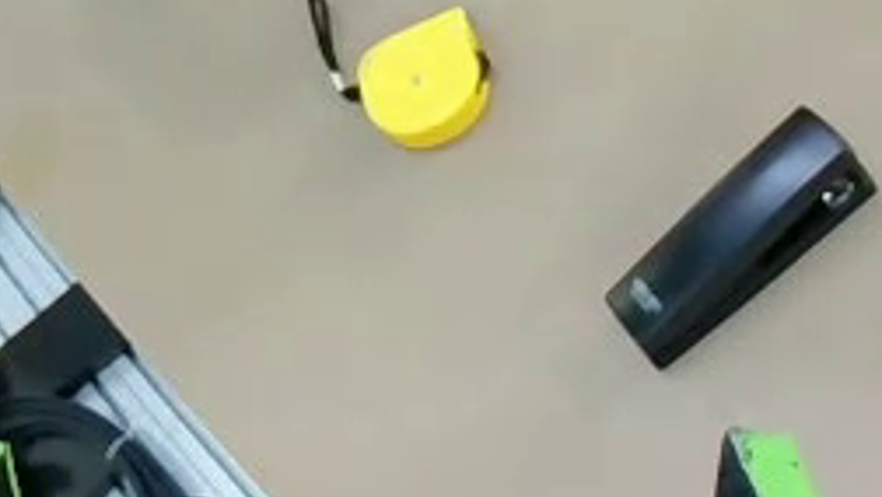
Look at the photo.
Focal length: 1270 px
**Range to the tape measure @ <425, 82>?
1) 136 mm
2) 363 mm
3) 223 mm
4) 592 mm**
4

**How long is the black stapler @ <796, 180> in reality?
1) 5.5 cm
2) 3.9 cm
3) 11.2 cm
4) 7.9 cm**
3

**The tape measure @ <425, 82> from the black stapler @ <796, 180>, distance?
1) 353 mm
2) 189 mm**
2

